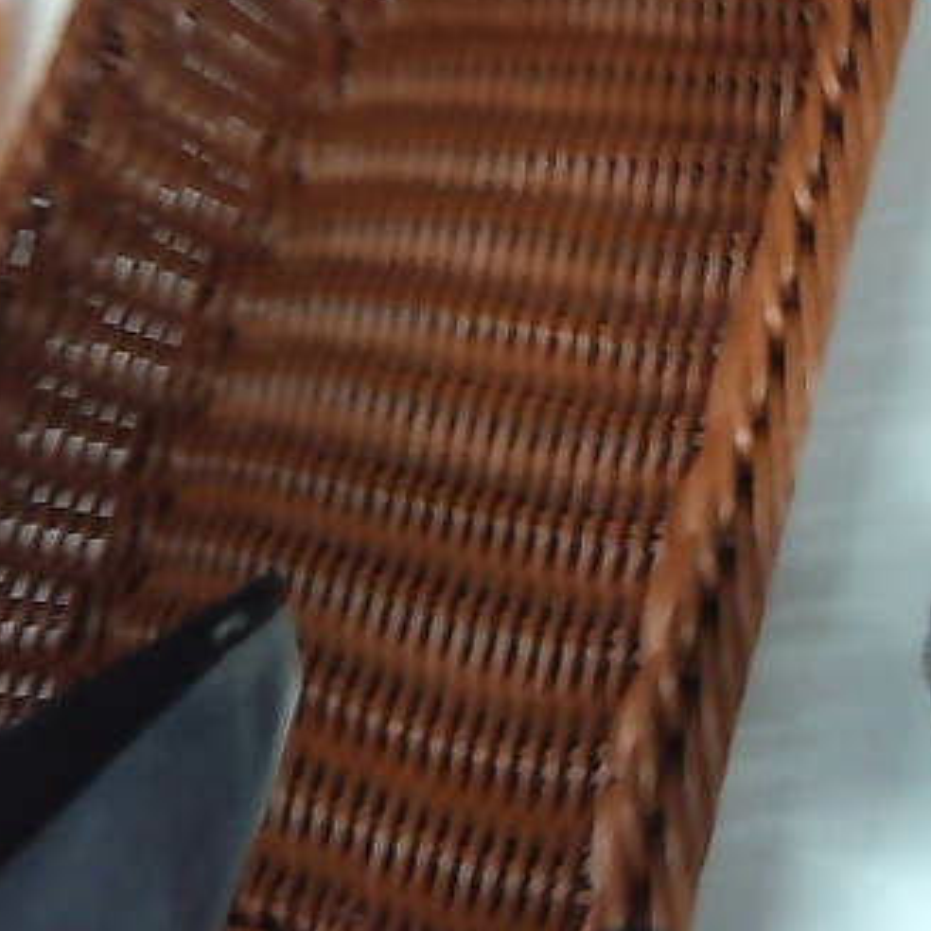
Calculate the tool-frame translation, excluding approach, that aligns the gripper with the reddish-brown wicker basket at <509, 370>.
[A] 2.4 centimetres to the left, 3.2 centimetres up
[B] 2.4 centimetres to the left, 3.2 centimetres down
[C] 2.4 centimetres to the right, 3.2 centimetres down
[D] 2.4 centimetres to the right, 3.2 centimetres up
[B]

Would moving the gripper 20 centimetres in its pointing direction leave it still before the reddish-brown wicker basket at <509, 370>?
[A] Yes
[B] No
[B]

